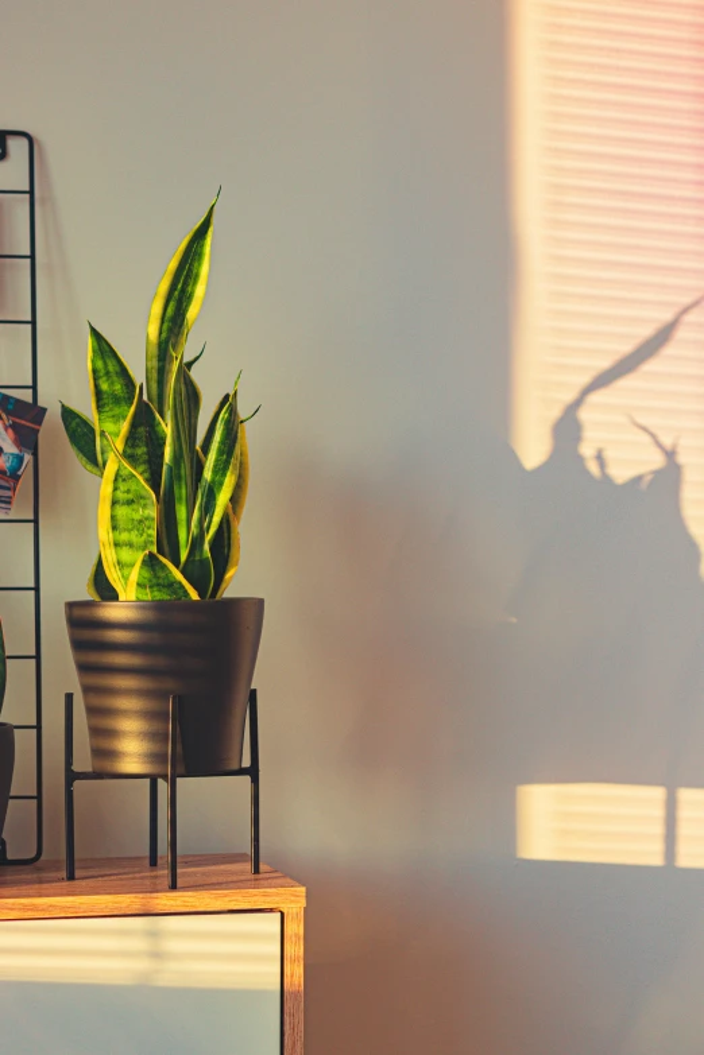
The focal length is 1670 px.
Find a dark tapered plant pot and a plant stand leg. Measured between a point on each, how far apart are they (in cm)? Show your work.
Dark tapered plant pot: at (162, 670), depth: about 154.1 cm
Plant stand leg: at (173, 794), depth: about 154.8 cm
Offset in the image plane: about 11.6 cm
Depth offset = 154.8 - 154.1 = 0.7 cm
Straight-line distance = sqrt(offset in the image plane^2 + depth offset^2) = sqrt(11.6^2 + 0.7^2) = 11.6 cm
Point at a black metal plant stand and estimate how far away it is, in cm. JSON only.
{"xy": [171, 788], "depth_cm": 154.6}
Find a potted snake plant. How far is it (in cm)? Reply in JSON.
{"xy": [162, 546], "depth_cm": 157.3}
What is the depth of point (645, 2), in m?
1.972
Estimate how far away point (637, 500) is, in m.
1.954
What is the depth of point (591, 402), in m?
1.942
